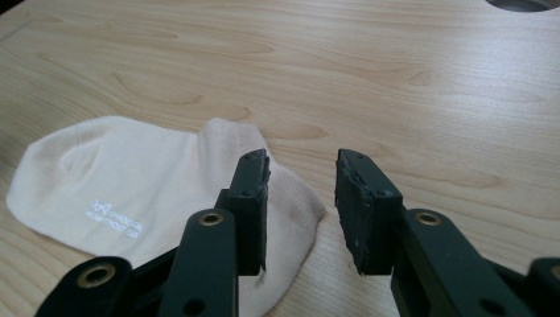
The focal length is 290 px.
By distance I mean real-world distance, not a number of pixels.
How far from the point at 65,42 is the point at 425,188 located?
0.352m

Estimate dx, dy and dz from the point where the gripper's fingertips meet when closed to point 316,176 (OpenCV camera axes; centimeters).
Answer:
(1.0, 0.3, 3.2)

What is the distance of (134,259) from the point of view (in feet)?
0.422

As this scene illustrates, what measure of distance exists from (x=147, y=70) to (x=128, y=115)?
0.050 metres

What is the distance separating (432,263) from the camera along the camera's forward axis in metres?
0.055

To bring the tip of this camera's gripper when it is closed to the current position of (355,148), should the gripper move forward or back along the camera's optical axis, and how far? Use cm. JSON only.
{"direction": "forward", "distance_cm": 3.7}

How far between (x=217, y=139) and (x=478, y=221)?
126mm

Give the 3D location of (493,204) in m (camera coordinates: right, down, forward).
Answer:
(0.090, 0.019, 0.120)

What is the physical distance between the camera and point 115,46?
0.871ft

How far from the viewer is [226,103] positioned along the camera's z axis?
18.9 cm

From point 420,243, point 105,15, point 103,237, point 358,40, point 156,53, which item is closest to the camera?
point 420,243

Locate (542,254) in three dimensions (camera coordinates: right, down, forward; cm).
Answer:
(9.8, 3.6, 10.7)

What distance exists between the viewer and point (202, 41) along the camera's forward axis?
241mm

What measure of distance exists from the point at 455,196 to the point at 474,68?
89 millimetres

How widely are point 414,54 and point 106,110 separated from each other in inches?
8.58

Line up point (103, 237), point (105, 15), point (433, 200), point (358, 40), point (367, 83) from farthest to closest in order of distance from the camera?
point (105, 15), point (358, 40), point (367, 83), point (103, 237), point (433, 200)

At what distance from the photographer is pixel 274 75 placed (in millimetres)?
196

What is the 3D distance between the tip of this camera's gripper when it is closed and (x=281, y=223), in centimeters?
3.2

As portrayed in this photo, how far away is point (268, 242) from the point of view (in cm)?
12.9

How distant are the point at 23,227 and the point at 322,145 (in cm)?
17.5

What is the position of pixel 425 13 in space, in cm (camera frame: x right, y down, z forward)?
(10.6, -10.4, 20.6)

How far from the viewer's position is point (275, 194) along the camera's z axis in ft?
0.451

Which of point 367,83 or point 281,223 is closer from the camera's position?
point 281,223

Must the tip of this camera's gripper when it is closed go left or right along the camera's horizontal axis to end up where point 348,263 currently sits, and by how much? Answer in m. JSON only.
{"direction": "right", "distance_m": 0.019}

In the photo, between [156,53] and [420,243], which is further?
[156,53]

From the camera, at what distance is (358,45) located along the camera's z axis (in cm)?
19.9

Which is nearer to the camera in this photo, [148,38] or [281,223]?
[281,223]
